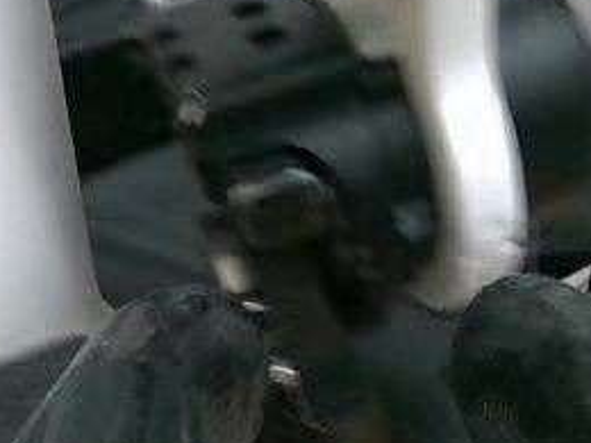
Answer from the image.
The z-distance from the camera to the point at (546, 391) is 7.5cm.
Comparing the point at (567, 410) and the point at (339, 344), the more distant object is the point at (339, 344).
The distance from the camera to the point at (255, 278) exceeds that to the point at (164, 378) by 7.5cm.
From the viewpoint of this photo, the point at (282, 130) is 14.1cm away.
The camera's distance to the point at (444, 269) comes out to 15.1cm.
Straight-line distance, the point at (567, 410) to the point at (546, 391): 0.4cm.
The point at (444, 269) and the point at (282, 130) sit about 3.5cm from each other.
